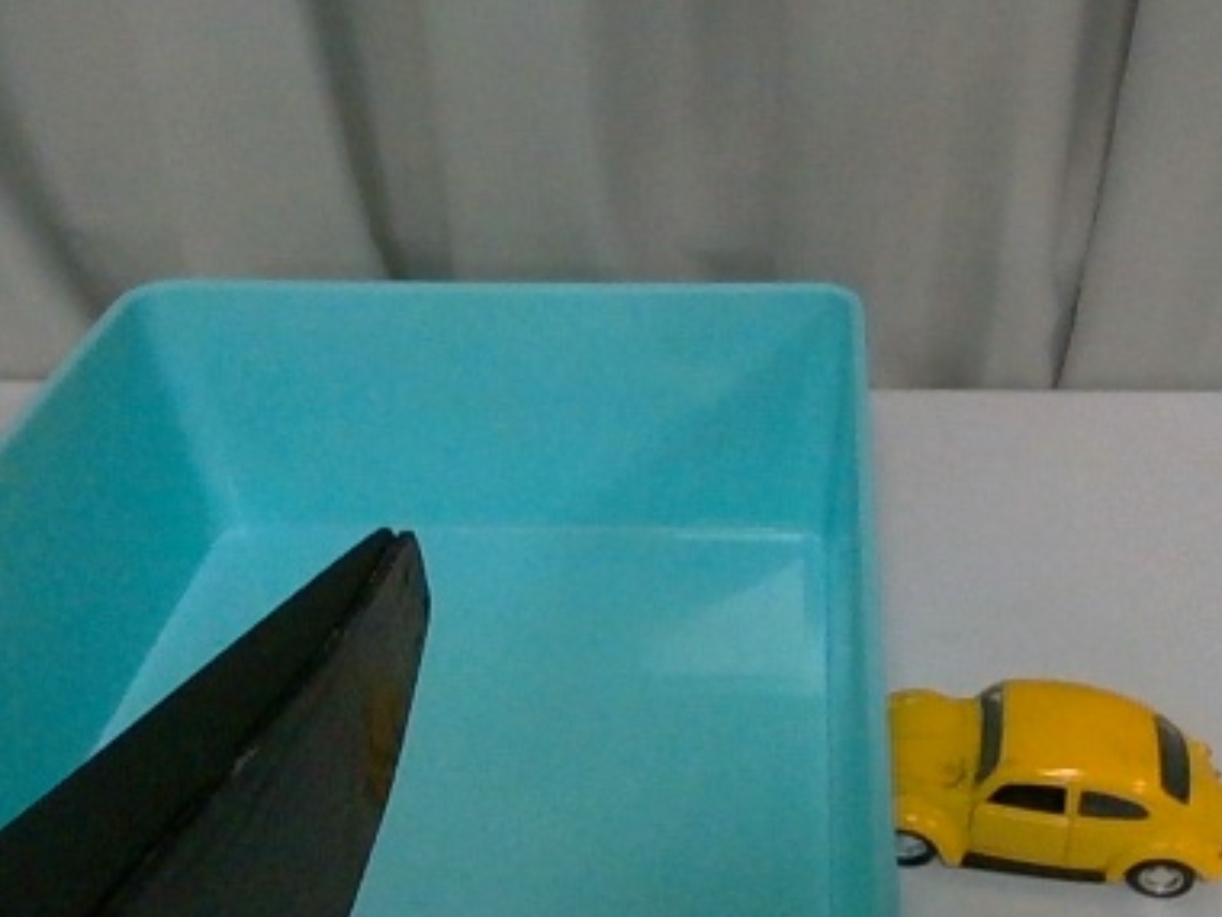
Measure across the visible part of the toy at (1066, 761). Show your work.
Actual size ≈ 5.1 cm
Opposite edges: (1051, 874), (1078, 683)
Apparent size = √((1078 - 1051)² + (874 - 683)²) = 193 px
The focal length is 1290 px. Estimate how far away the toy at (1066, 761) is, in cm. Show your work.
Distance = focal length · actual size / apparent size = 1290 · 5.1 / 193 = 34.1 cm
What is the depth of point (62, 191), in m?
0.497
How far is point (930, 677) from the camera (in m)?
0.420
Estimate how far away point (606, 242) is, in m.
0.490
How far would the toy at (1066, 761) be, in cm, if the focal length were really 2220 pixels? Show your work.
Distance = focal length · actual size / apparent size = 2220 · 5.1 / 193 = 58.7 cm
